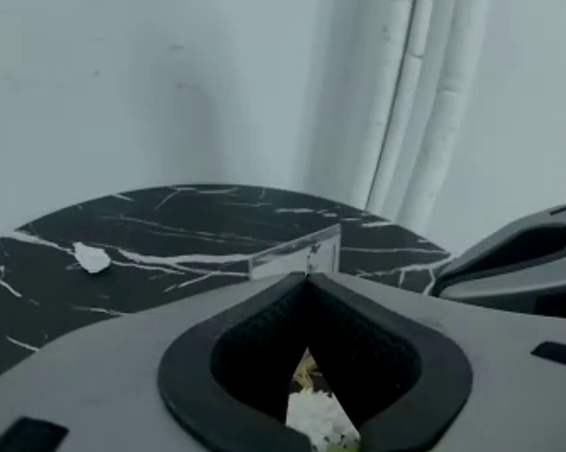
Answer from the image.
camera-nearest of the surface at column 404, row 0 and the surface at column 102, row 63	The surface at column 102, row 63
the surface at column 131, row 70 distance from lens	35.5 cm
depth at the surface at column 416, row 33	44.9 cm
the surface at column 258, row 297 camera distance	9.8 cm
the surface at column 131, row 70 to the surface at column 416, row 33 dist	63.6 cm
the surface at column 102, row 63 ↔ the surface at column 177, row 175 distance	27.5 cm
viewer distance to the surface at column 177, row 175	53.8 cm
